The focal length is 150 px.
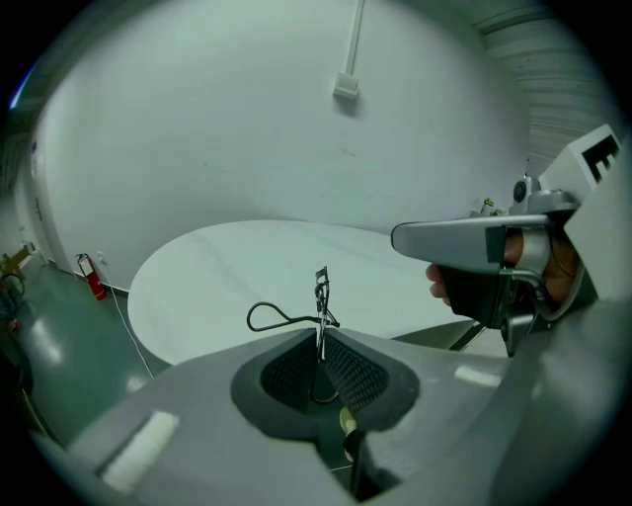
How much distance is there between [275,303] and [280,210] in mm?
459

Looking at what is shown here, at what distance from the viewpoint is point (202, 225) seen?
0.576 metres

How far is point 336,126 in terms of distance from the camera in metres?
0.460

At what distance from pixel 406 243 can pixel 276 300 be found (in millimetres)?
222

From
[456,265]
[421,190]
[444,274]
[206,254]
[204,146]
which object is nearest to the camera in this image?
[456,265]

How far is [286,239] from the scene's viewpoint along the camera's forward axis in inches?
18.14

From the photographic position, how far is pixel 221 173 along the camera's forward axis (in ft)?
1.603

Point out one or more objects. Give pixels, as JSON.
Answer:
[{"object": "metal eyelash curler", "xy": [319, 296]}]

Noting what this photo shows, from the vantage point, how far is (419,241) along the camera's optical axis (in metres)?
0.088

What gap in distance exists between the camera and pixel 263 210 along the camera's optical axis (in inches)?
23.20

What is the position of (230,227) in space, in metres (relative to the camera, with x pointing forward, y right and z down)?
(0.472, -0.308, -0.097)

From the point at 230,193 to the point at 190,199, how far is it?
201 millimetres

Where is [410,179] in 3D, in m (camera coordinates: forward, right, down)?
(0.596, 0.433, -0.361)

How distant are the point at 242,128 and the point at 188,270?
529 mm

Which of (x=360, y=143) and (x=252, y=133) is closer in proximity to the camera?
(x=252, y=133)

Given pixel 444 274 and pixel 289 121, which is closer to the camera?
pixel 444 274

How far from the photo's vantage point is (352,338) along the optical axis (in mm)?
88

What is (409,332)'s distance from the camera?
229 mm
